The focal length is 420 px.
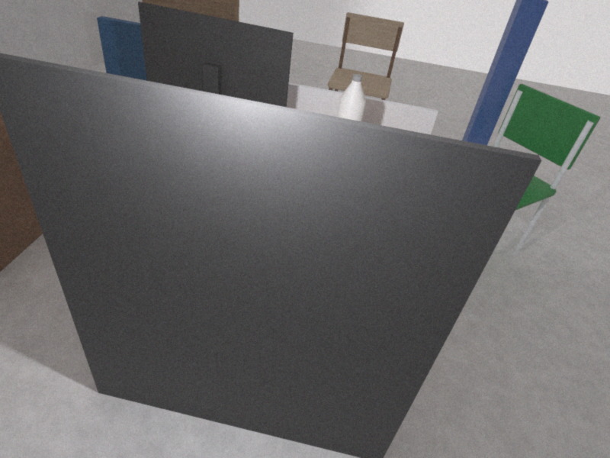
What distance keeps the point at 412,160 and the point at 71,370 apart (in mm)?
1476

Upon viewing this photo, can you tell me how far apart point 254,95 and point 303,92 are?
417 millimetres

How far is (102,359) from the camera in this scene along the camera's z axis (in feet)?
4.420

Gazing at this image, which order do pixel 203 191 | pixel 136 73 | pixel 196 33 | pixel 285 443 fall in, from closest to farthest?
pixel 203 191 → pixel 196 33 → pixel 285 443 → pixel 136 73

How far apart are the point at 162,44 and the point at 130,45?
1.335m

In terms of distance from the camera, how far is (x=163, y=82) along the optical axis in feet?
4.829

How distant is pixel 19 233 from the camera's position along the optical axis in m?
1.930

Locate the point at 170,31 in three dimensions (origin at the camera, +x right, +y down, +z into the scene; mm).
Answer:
(-437, -640, 1359)

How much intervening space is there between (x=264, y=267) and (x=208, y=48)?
2.652 feet

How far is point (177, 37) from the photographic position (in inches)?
53.73

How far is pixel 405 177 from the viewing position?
76.4cm

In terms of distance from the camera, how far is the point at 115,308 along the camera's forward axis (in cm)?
117.0

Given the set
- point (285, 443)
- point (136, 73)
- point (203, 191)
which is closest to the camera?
point (203, 191)

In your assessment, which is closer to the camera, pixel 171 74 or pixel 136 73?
pixel 171 74

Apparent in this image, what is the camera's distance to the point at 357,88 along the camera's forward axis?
136.3 cm

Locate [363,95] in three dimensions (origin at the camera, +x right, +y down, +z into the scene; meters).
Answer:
(0.193, -0.439, 1.381)

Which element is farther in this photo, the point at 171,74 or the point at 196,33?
the point at 171,74

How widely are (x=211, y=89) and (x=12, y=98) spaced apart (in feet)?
2.231

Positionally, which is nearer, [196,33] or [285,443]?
[196,33]

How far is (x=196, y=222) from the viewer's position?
92.3 centimetres

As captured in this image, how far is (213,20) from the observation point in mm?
1300

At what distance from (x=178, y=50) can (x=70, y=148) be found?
679 millimetres

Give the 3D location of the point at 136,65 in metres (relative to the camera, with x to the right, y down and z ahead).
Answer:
(-1.032, -1.004, 2.567)
